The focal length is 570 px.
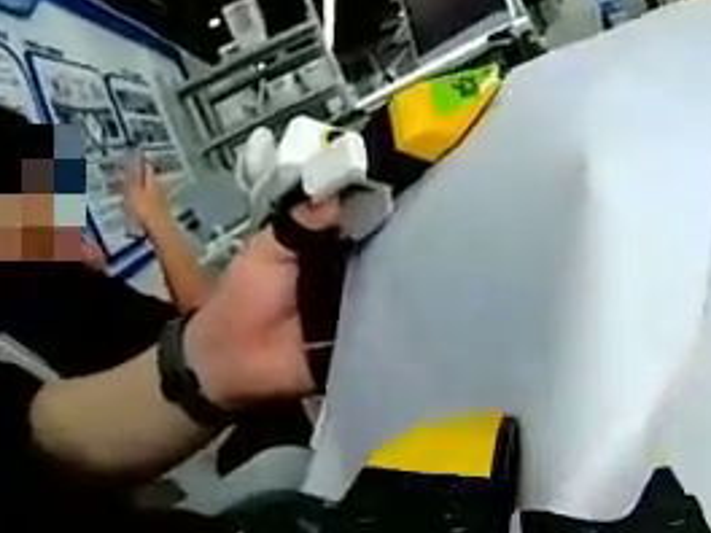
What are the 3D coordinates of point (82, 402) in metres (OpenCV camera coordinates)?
(-0.191, 0.098, 0.352)

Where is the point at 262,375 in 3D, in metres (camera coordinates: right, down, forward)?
(-0.051, 0.058, 0.297)

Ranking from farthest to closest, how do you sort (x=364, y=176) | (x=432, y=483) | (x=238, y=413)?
1. (x=238, y=413)
2. (x=364, y=176)
3. (x=432, y=483)

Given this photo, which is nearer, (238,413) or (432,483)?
(432,483)

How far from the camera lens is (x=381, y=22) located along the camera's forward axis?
5017mm

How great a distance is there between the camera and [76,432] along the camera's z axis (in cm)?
34.5

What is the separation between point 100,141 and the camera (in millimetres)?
2883

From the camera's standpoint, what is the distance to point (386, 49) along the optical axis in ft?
16.516

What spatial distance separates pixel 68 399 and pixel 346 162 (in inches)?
10.67

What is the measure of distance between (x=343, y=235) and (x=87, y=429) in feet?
0.773

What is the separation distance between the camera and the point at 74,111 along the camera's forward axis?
2.650 meters

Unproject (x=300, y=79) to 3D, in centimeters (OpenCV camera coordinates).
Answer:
(-52.0, -157.2, 471.1)

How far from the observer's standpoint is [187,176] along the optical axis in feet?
13.970

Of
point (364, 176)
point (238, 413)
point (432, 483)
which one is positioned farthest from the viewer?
point (238, 413)

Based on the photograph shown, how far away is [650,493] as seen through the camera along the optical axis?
0.075m

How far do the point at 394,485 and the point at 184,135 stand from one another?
4.835m

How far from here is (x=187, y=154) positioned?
4.484 m

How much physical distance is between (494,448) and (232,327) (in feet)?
0.718

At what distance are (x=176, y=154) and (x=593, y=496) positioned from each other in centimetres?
443.5

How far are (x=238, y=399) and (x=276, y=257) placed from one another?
0.276 ft

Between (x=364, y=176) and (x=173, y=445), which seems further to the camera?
(x=173, y=445)

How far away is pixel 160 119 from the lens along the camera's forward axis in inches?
161.60
